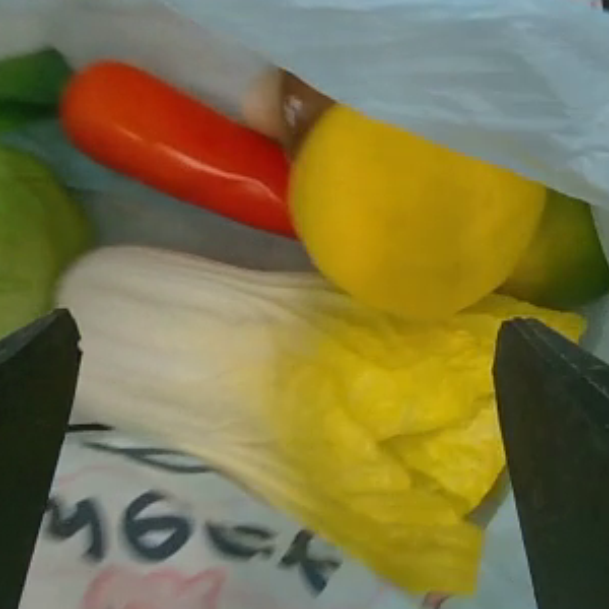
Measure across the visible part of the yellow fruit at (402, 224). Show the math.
Actual span ~ 7.3 cm
Edges: (291, 180), (514, 268)
Span in the image = sqrt((514 - 291)**2 + (268 - 180)**2) = 240 px
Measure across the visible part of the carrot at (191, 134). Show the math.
Actual span ~ 3.9 cm
Edges: (165, 192), (206, 103)
Span in the image = sqrt((206 - 165)**2 + (192 - 103)**2) = 98 px
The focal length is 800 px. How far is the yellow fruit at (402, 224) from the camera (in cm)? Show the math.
Depth = focal length * actual span / span in the image = 800 * 7.3 / 240 = 24.3 cm
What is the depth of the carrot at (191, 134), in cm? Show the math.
Depth = focal length * actual span / span in the image = 800 * 3.9 / 98 = 31.8 cm
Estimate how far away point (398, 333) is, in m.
0.256
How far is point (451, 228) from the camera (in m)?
0.226
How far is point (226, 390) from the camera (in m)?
0.286
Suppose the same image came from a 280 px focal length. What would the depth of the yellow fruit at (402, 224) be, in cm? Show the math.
Depth = focal length * actual span / span in the image = 280 * 7.3 / 240 = 8.5 cm
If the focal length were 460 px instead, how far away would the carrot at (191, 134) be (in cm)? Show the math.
Depth = focal length * actual span / span in the image = 460 * 3.9 / 98 = 18.3 cm
